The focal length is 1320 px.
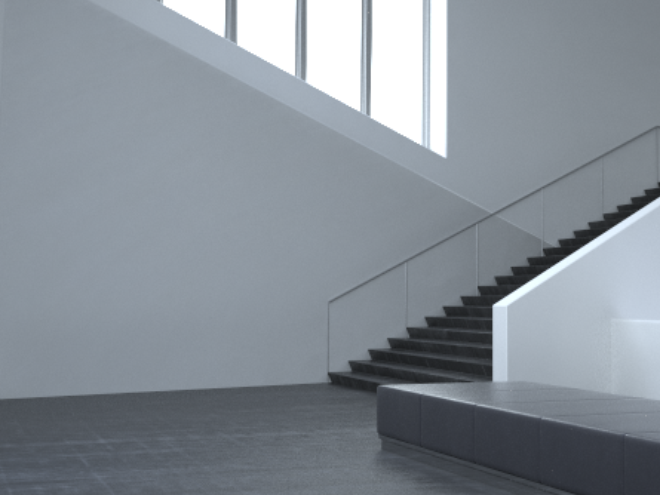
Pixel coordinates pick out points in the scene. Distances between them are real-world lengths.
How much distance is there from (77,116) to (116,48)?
1169 millimetres

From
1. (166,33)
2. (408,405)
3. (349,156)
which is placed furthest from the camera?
(349,156)

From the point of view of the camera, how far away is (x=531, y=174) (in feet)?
77.1

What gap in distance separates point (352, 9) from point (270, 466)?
12671mm

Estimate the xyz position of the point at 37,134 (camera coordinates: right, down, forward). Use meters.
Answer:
(-4.00, -1.59, 18.75)

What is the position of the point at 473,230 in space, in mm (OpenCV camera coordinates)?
(2491, -290, 22753)

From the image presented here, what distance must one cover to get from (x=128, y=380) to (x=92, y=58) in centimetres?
461

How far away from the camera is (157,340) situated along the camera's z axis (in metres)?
19.6

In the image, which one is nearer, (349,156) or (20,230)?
(20,230)

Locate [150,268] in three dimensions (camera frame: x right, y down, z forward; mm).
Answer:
(-2563, 290, 19581)

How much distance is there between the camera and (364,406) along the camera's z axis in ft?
54.4

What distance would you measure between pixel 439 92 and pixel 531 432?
1430 cm

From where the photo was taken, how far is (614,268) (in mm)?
15842

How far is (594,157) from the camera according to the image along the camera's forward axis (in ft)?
79.8

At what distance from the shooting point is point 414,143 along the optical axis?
72.6ft

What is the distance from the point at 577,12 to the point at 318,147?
6.38 meters

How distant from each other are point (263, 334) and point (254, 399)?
8.84 ft

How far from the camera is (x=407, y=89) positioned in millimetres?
22827

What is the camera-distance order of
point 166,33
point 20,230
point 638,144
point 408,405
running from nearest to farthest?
point 408,405
point 20,230
point 166,33
point 638,144

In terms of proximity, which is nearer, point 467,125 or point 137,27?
point 137,27

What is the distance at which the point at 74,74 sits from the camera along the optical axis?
19.0 metres

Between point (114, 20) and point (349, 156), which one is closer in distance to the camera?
point (114, 20)

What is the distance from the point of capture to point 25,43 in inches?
735
